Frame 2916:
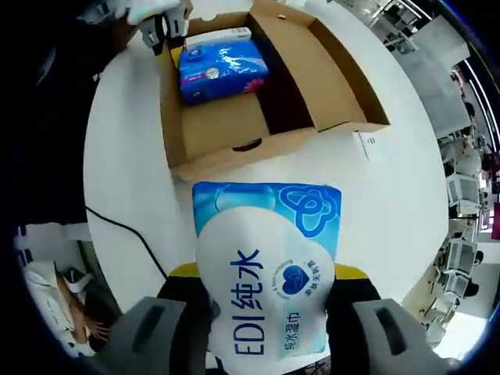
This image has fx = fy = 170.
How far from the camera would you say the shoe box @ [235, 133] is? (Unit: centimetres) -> 23.7
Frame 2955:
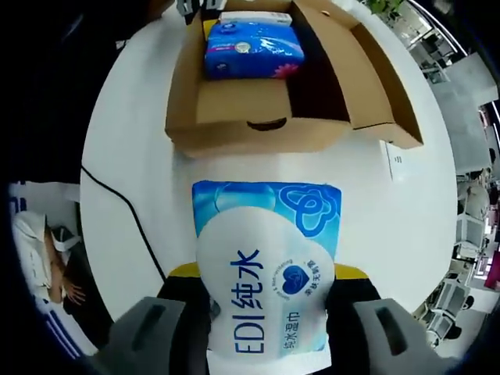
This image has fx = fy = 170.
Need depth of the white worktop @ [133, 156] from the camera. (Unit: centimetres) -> 18.0
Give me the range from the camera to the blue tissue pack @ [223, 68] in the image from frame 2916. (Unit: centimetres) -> 18.4
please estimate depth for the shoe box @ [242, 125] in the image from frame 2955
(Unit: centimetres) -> 11.6
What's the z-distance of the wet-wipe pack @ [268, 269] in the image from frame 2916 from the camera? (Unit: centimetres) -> 6.6
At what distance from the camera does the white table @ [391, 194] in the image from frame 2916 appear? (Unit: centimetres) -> 28.5
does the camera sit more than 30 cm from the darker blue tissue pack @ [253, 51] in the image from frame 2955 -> no
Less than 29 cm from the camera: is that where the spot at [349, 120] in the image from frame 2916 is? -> yes
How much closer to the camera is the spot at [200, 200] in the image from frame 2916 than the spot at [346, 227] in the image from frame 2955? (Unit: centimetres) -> 12.8
